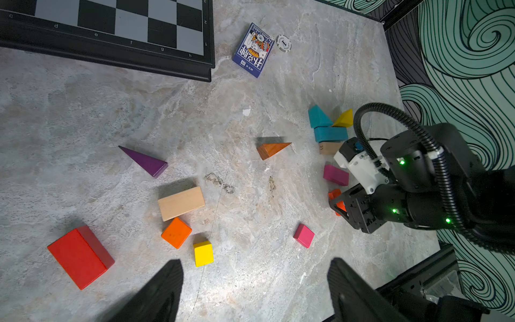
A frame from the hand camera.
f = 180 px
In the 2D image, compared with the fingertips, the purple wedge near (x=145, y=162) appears higher.
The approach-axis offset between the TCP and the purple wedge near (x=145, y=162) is 6.2 in.
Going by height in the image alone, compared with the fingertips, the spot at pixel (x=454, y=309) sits lower.
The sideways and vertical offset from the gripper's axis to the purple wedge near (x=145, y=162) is 5.8 in left and 0.8 in down.
